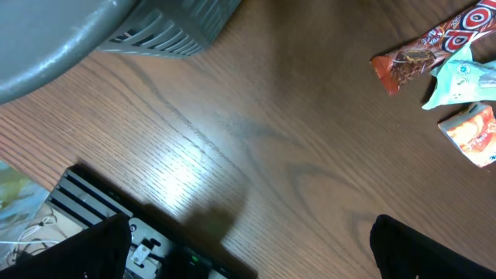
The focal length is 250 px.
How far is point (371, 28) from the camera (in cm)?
31.0
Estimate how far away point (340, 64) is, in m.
0.32
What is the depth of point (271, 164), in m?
0.34
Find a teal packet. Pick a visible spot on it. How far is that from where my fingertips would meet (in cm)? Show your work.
Where the fingertips would meet: pixel (247, 229), depth ~ 9.5 cm
Teal packet: pixel (466, 85), depth ~ 28.3 cm
Ahead = object depth - fingertip depth = 28.3 - 9.5 = 18.8 cm
Right of the fingertips ~ 24.7 cm
Down from the fingertips ~ -9.6 cm
Distance = sqrt(ahead**2 + right**2 + down**2) = sqrt(18.8**2 + 24.7**2 + (-9.6)**2) = 32.5 cm
